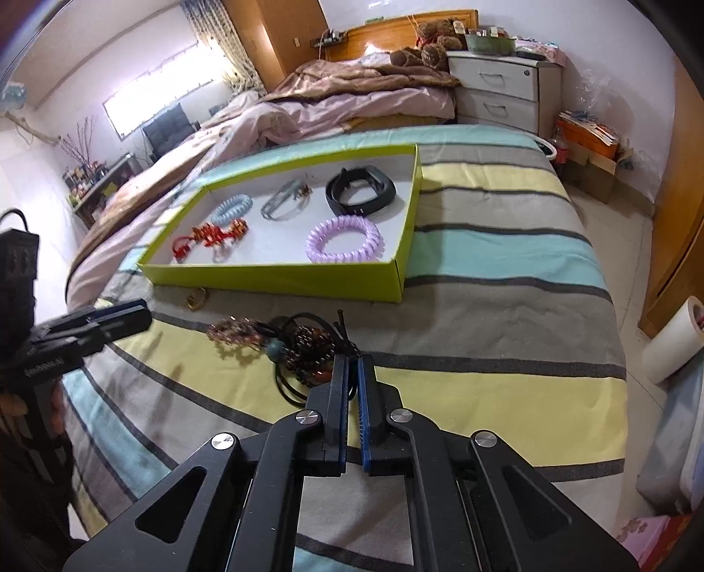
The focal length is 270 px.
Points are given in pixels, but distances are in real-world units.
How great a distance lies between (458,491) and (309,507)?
85 mm

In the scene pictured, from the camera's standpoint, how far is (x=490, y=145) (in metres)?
0.242

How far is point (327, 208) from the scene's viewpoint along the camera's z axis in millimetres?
233

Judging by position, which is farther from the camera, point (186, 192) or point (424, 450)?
point (186, 192)

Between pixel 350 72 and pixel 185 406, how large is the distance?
141.0cm

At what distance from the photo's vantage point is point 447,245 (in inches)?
6.69

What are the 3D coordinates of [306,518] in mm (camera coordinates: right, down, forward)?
(-21, 104, 94)

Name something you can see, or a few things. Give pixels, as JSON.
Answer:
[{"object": "paper roll", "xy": [673, 343]}, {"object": "dark beaded bracelet", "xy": [308, 348]}]

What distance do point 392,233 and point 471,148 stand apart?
164mm

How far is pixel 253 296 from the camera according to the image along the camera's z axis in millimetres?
192

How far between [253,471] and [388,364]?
0.286 ft

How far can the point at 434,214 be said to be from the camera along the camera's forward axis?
0.192 metres

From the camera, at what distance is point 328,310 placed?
0.542 ft

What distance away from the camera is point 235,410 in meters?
0.138

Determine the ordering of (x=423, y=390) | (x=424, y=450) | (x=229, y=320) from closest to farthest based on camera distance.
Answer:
1. (x=424, y=450)
2. (x=423, y=390)
3. (x=229, y=320)

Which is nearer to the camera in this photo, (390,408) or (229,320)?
(390,408)

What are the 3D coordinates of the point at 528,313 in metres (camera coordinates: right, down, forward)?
(0.097, 0.010, 0.124)

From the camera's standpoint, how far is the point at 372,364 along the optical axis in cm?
11.4
